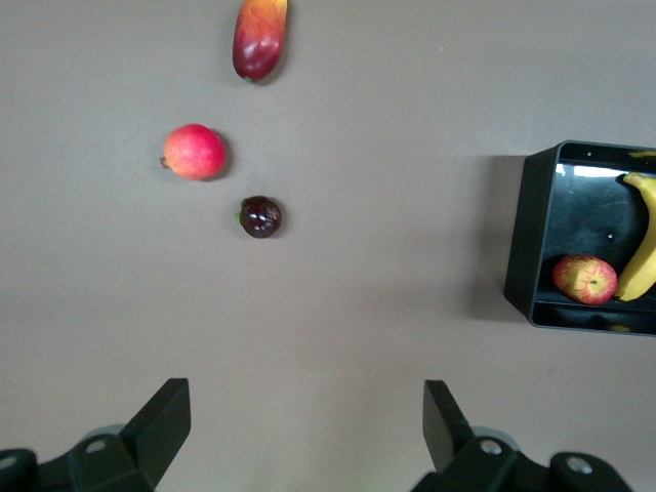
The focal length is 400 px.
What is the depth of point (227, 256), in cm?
60.8
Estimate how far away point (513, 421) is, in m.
0.649
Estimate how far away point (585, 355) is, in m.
0.634
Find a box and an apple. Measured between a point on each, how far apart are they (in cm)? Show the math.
Box: at (533, 236), depth ~ 52.8 cm
Apple: at (585, 279), depth ~ 54.7 cm
Difference in the image plane ~ 10.2 cm
Depth difference = 54.7 - 52.8 = 1.9 cm
Total distance = sqrt(difference in the image plane**2 + depth difference**2) = sqrt(10.2**2 + 1.9**2) = 10.4 cm
